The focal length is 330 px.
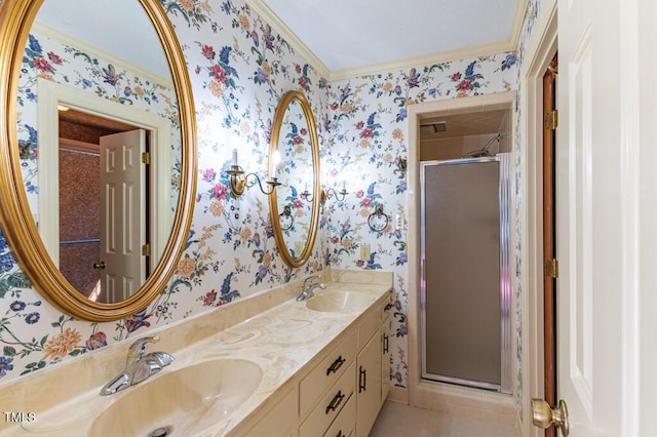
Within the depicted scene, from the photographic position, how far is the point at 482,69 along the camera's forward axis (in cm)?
225

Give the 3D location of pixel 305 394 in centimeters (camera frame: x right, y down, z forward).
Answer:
(-8, 63, 117)

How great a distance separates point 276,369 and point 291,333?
349mm

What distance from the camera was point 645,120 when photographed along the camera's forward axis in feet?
1.08

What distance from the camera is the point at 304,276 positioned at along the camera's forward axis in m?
2.25

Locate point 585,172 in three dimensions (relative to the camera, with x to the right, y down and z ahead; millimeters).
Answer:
(418, -74, 530)

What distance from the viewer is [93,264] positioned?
3.34ft

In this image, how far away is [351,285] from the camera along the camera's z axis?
8.24 feet

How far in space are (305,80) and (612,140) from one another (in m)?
2.17

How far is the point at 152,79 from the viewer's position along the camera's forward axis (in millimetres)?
1199

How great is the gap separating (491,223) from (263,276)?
1.73 meters

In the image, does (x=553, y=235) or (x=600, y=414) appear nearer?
(x=600, y=414)

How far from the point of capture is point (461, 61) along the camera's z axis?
90.8 inches

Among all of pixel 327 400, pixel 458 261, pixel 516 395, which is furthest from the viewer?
pixel 458 261

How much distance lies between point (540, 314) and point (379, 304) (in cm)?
90

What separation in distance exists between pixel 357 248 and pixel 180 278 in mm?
1533

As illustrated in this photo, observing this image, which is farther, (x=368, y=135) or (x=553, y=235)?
(x=368, y=135)

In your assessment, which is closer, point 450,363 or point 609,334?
point 609,334

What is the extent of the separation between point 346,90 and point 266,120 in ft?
3.31

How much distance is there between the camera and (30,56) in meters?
0.86

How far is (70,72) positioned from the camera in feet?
3.10

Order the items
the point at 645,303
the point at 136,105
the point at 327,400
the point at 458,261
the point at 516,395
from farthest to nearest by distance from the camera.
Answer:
the point at 458,261, the point at 516,395, the point at 327,400, the point at 136,105, the point at 645,303

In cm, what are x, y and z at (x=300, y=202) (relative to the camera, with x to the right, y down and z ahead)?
(-19, -11, 223)
